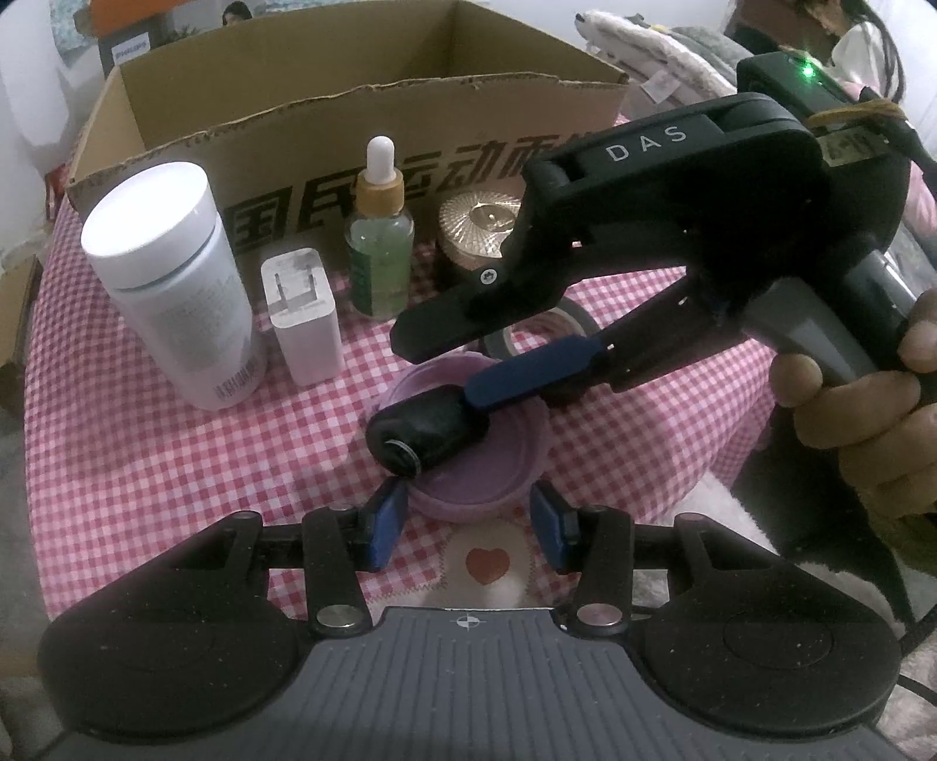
Comparing the red-checked tablecloth seen at (146, 457) and the open cardboard box seen at (363, 76), the more distant object is the open cardboard box.
The real-world width of the small black cylinder seen at (427, 430) is close to 2.8 cm.
The real-world length of the small black cylinder seen at (427, 430) comes to approximately 4.2 cm.
The Euclidean distance from the red-checked tablecloth seen at (146, 457) to the purple lid seen at (485, 475) measures 16.6 cm.
